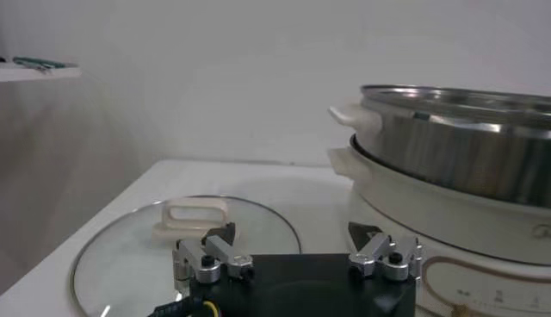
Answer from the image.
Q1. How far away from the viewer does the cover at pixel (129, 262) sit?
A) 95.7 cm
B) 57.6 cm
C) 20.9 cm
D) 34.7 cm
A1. D) 34.7 cm

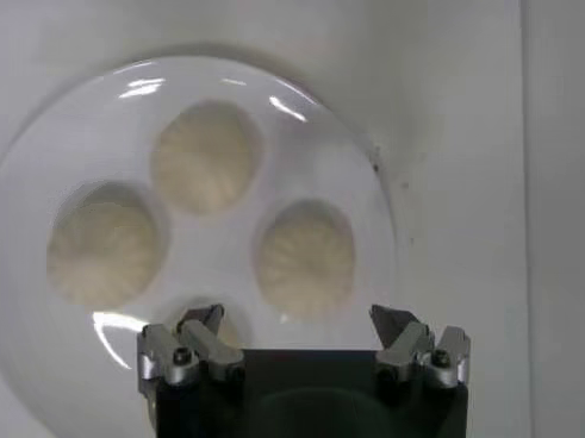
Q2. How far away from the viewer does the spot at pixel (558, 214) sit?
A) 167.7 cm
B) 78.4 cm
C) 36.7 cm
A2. C) 36.7 cm

